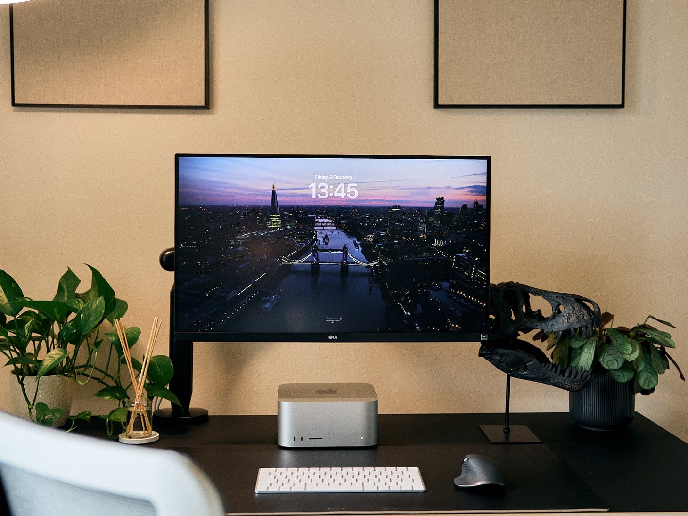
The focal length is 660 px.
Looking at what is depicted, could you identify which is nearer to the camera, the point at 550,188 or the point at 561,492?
the point at 561,492

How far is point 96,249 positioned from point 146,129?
1.21 ft

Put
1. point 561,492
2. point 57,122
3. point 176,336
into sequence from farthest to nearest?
point 57,122 > point 176,336 > point 561,492

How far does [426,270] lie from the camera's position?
60.7 inches

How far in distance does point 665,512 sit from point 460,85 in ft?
3.91

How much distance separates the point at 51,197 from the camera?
6.07ft

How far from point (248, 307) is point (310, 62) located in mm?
767

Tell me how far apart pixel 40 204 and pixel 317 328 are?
3.00ft

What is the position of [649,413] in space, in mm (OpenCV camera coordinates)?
(899, 456, 1949)

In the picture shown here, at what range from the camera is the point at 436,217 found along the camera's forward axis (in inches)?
60.2

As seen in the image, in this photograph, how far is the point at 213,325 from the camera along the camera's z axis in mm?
1521

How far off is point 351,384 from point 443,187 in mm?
538

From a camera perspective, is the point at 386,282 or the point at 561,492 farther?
the point at 386,282

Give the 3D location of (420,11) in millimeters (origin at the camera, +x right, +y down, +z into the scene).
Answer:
(218, -705, 1878)

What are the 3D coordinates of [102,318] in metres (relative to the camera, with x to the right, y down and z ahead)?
(-0.57, 0.14, 1.54)

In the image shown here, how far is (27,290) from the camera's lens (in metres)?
1.86

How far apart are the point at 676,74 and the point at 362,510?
5.04 ft

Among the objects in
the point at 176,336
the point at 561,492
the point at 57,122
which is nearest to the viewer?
the point at 561,492

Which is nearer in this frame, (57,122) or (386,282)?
(386,282)

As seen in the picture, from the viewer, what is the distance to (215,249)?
4.97 ft

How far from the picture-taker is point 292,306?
1.53 meters

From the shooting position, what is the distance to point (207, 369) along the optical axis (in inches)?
74.3

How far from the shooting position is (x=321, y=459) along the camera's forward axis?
4.65 feet
